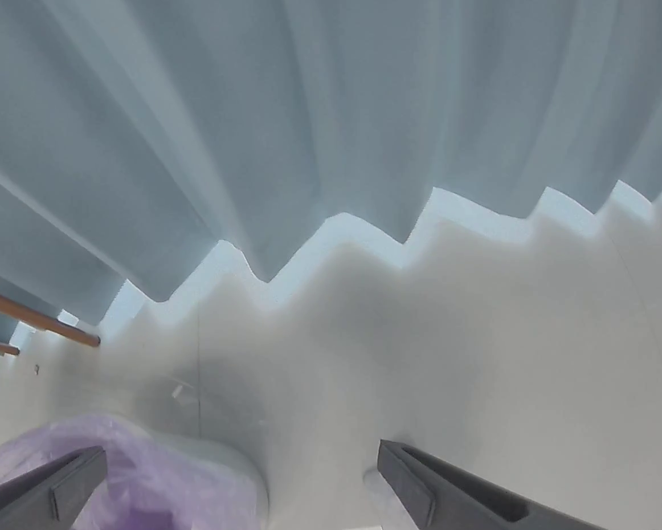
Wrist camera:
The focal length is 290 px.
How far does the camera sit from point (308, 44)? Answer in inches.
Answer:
~10.7 in
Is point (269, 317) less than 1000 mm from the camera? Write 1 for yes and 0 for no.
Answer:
1
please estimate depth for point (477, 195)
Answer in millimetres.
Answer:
~492 mm
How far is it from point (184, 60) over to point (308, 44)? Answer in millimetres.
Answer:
~138 mm
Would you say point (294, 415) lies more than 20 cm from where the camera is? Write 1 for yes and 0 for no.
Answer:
1
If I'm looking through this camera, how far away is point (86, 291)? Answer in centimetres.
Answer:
~41.6 cm
